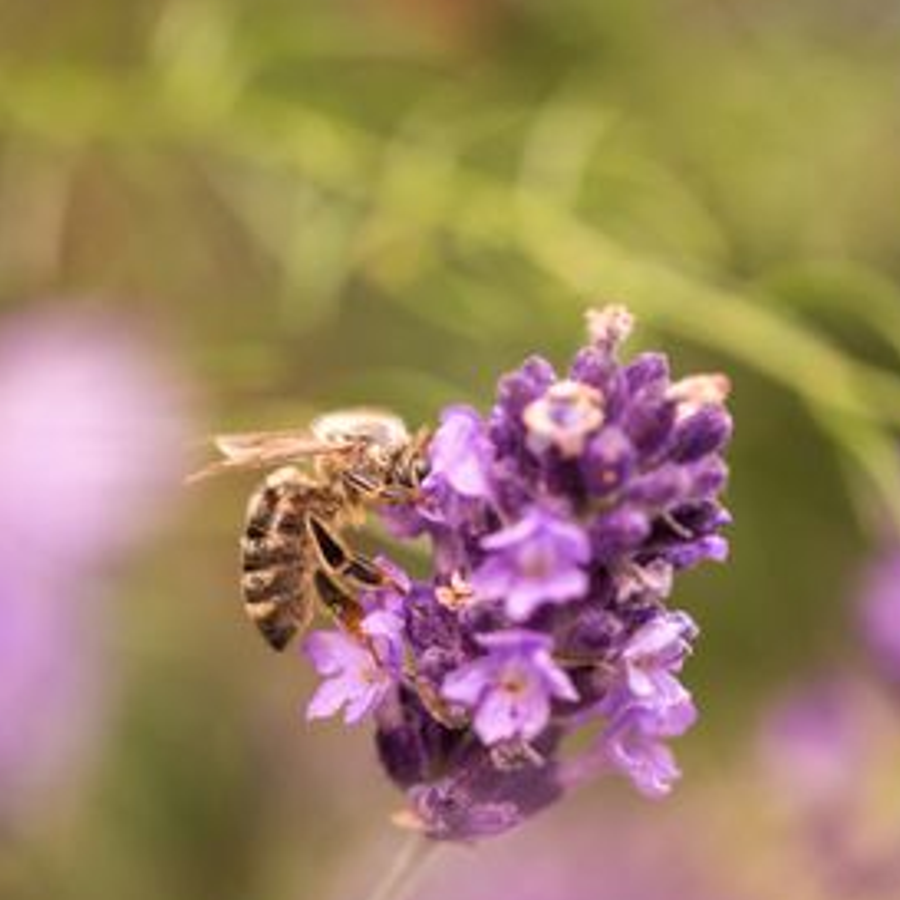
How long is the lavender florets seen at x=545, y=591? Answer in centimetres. 2.3 cm
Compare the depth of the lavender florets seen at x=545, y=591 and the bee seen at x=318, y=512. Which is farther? the bee
